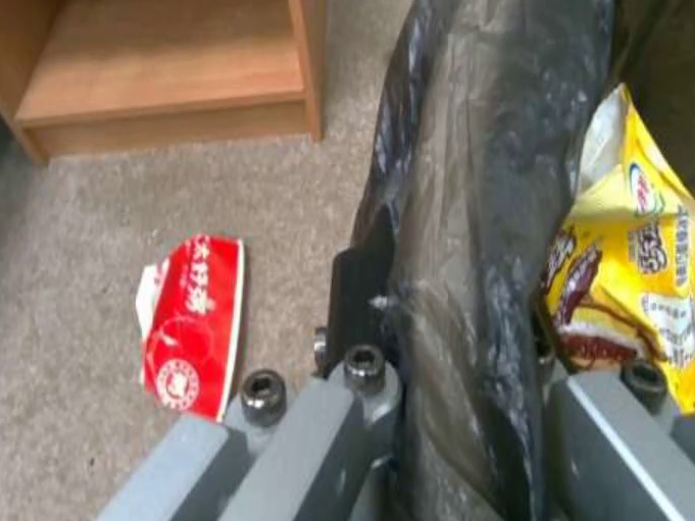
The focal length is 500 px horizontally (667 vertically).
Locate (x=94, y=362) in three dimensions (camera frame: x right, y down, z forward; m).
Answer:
(-0.282, 0.086, 0.568)

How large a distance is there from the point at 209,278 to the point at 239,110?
0.194m

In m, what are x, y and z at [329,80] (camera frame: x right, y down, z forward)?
(-0.026, -0.195, 0.729)

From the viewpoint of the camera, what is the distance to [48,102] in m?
0.659

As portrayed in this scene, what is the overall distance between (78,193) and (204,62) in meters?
0.216

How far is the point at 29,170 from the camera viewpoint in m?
0.703

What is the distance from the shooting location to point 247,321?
1.875 feet

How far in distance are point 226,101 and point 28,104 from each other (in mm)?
266

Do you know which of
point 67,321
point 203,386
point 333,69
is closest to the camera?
point 203,386

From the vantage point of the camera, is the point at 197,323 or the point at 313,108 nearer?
the point at 197,323

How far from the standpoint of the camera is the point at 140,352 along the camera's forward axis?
56.8 centimetres

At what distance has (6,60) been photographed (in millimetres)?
637

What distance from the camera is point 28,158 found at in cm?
71.2

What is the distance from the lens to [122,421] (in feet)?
1.757

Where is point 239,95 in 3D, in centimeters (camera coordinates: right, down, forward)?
(-13.5, -15.5, 63.4)

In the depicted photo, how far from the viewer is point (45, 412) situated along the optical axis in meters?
0.548

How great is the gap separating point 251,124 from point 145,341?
0.888 feet

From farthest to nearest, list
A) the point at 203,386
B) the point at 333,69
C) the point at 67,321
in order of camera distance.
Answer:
the point at 333,69 > the point at 67,321 > the point at 203,386

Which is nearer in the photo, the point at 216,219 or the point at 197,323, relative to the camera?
the point at 197,323

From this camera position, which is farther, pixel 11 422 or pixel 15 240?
pixel 15 240

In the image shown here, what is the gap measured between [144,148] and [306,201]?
0.246 metres

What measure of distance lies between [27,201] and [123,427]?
0.313 m

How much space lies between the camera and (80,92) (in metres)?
0.663
